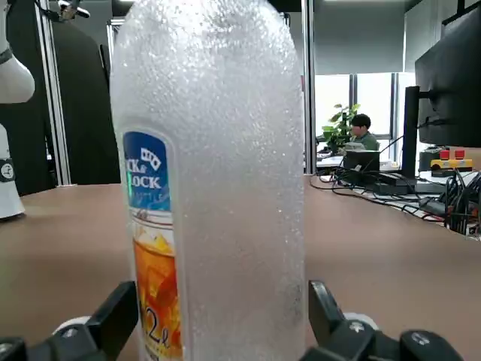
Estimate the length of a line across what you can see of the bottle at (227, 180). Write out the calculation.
Actual size ≈ 7.9 cm
Endpoints: (122, 183), (301, 178)
Size in the image = sqrt((301 - 122)^2 + (183 - 178)^2) = 179 px
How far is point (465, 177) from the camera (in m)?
0.582
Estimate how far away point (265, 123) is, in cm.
11.4
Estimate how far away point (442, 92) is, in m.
0.836
